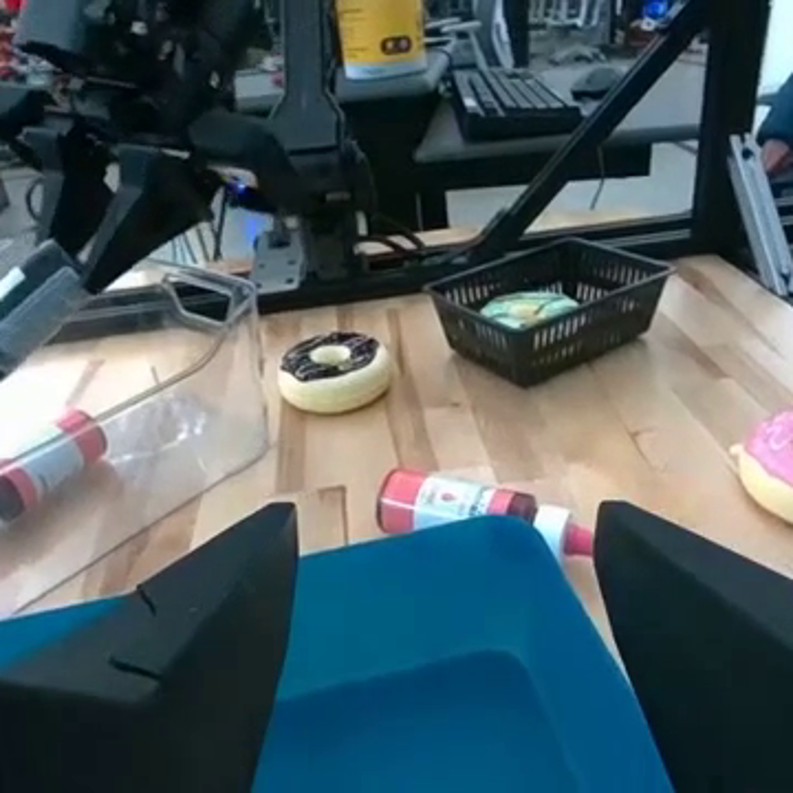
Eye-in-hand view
From the image, the width of the black basket located at (x=582, y=333) is estimated at 17 centimeters.
Looking at the black basket located at (x=582, y=333) and the blue bin located at (x=454, y=692), what sits nearer the lens is the blue bin.
A string stretched from the black basket located at (x=582, y=333) to the blue bin located at (x=454, y=692) would measure 29 centimeters.
